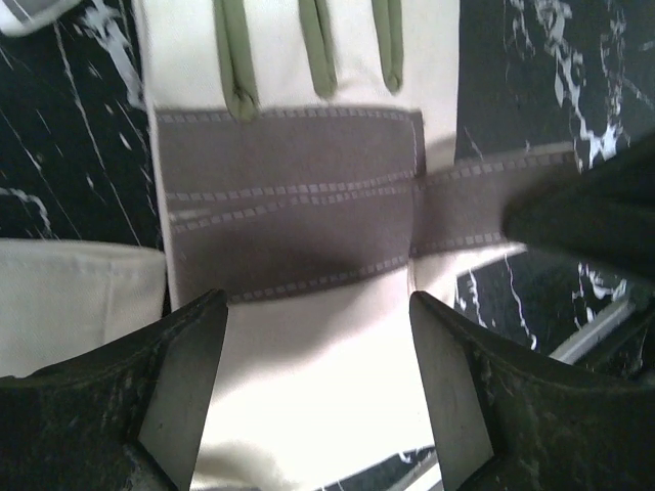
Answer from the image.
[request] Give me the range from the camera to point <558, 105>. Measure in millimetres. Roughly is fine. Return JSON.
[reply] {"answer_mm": 223}
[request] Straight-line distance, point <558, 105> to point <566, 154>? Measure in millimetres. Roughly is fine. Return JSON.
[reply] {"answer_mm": 88}
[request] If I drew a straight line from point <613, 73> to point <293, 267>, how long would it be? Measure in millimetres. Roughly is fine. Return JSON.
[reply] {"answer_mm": 230}
